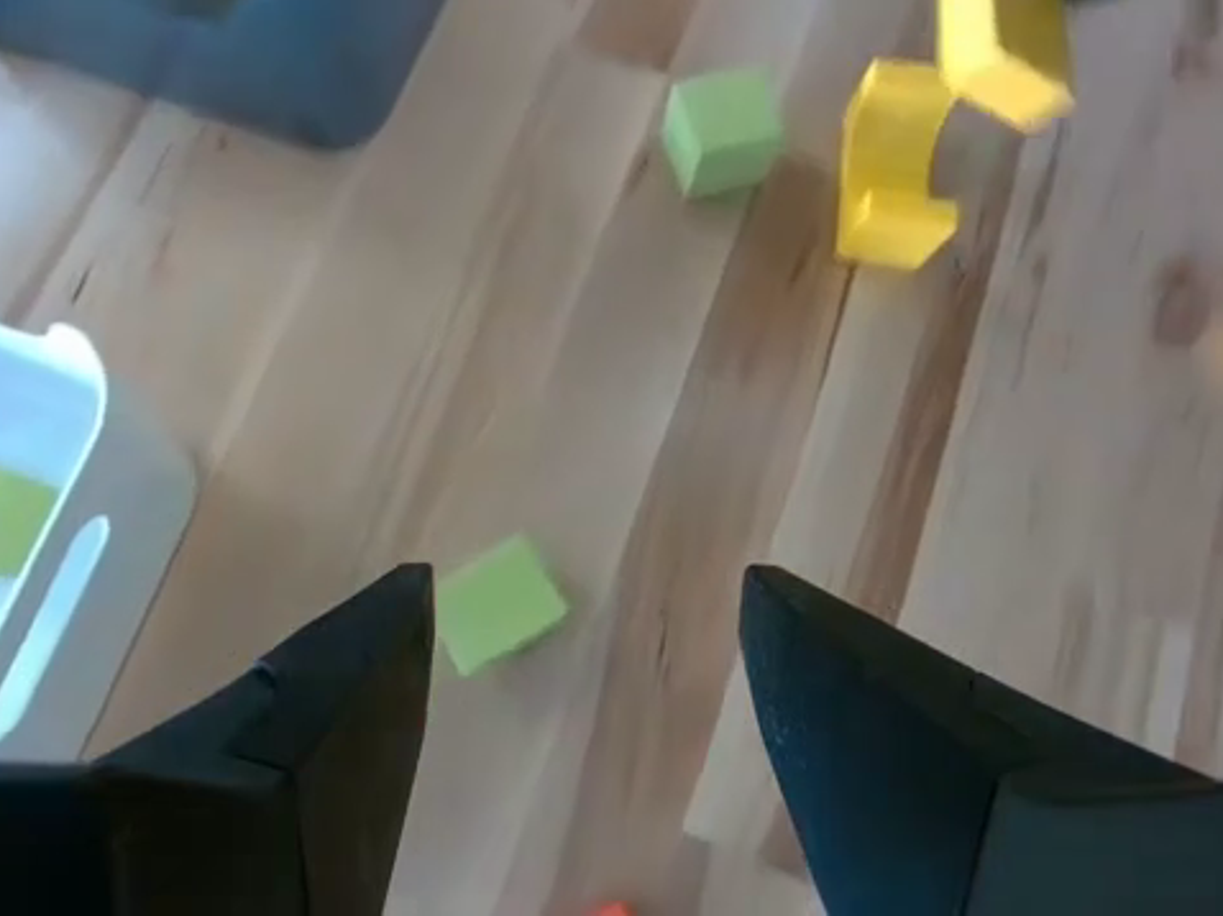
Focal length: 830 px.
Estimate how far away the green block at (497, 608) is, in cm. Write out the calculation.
Physical size ~ 3.1 cm
Edges: (472, 558), (519, 651)
Apparent size = sqrt((519 - 472)**2 + (651 - 558)**2) = 104 px
Depth = focal length * physical size / apparent size = 830 * 3.1 / 104 = 24.7 cm
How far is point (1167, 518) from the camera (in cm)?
26.9
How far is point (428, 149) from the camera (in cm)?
30.7
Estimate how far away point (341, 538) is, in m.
0.270
